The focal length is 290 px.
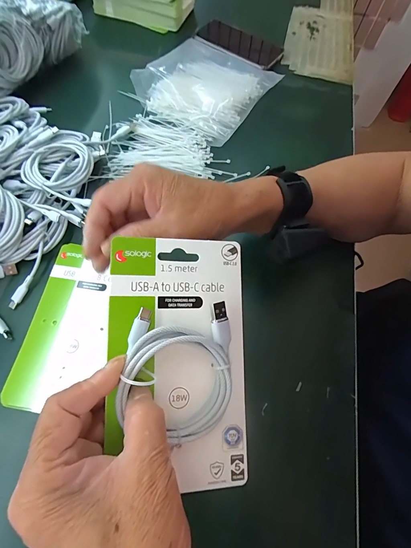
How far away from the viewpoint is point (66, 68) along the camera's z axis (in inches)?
20.92

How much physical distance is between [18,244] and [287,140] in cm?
42.6

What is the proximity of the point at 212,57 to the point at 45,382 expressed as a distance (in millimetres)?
551

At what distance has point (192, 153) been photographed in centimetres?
41.4

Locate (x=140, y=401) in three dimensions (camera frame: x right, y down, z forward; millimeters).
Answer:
(-40, 80, 180)

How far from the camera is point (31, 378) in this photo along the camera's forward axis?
0.945ft

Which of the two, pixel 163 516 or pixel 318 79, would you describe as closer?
pixel 163 516

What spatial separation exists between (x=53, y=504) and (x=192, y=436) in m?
0.087

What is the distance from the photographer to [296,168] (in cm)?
49.4

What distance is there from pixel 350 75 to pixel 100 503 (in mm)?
654

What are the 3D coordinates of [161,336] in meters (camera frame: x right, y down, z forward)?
(-0.030, 0.043, 0.200)

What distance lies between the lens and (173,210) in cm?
23.2

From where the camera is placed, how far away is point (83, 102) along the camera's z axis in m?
0.582

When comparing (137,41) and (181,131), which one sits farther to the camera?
(137,41)

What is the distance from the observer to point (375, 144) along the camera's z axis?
1.523 meters

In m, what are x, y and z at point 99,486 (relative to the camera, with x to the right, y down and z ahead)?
(-0.054, 0.109, 0.148)

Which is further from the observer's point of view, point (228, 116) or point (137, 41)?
point (137, 41)

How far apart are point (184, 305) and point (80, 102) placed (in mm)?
568

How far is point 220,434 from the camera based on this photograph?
214 millimetres

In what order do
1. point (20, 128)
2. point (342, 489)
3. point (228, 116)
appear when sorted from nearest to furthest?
point (342, 489) → point (20, 128) → point (228, 116)

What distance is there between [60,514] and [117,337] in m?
0.097

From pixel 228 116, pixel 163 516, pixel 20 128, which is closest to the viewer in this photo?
pixel 163 516

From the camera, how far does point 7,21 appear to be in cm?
37.6
